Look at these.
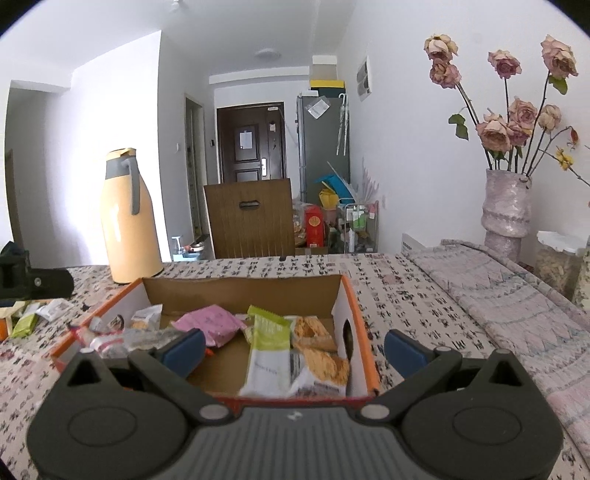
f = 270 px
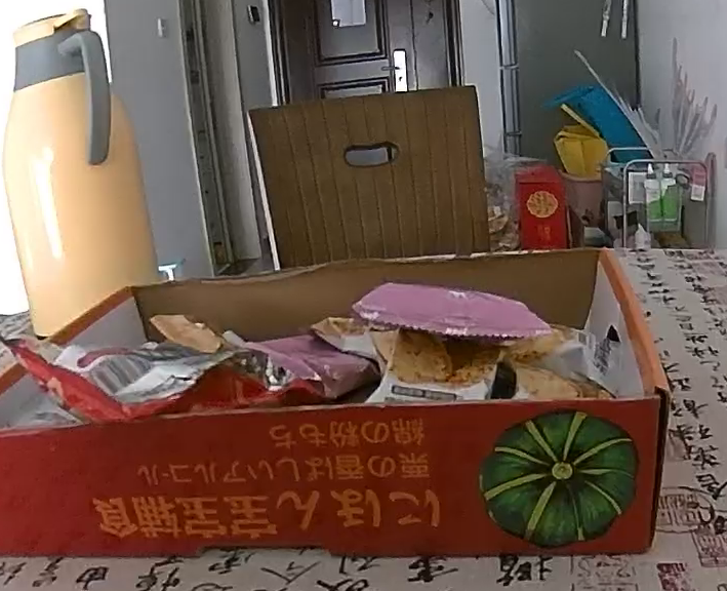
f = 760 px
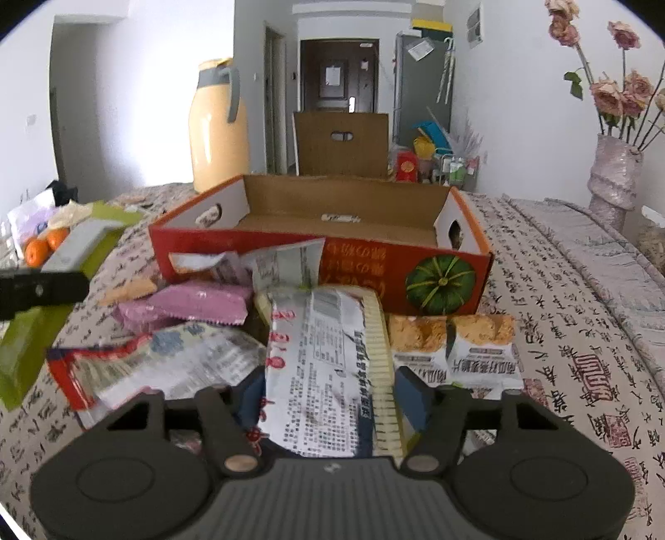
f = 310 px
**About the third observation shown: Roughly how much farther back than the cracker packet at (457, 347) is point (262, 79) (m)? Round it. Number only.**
2.5

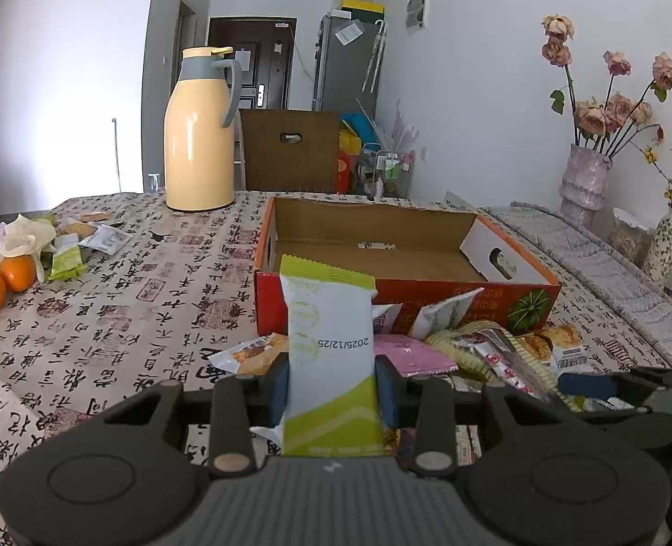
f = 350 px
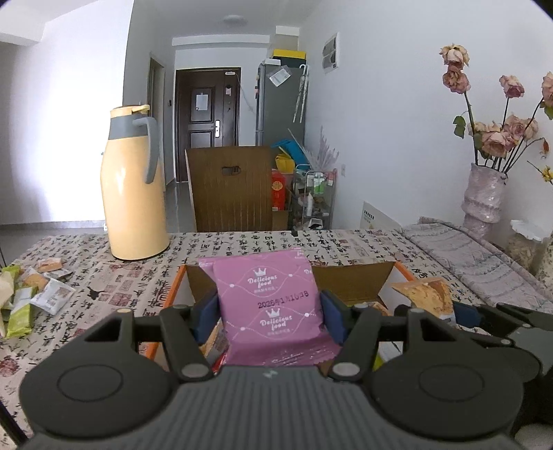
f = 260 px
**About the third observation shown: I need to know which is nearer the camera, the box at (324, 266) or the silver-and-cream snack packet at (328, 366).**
silver-and-cream snack packet

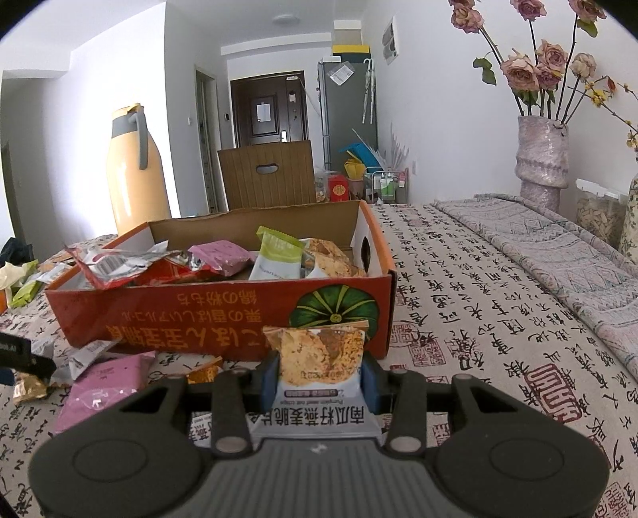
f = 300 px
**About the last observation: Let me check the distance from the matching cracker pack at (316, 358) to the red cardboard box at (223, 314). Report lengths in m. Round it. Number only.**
0.1

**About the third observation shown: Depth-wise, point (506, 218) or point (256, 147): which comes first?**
point (506, 218)

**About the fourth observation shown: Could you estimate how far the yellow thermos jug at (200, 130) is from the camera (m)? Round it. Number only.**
0.5

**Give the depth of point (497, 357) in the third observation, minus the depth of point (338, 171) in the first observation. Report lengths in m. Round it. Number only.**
-2.7

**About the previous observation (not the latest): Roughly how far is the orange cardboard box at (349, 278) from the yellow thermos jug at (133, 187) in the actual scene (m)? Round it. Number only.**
0.4

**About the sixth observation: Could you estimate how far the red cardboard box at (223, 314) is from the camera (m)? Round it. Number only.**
0.2

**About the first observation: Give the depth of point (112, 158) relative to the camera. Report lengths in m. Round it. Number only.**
0.5

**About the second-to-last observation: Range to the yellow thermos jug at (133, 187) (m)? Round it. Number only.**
0.4

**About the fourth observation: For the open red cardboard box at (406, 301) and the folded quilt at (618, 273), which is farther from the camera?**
folded quilt

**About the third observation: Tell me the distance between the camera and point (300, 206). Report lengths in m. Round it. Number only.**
0.5

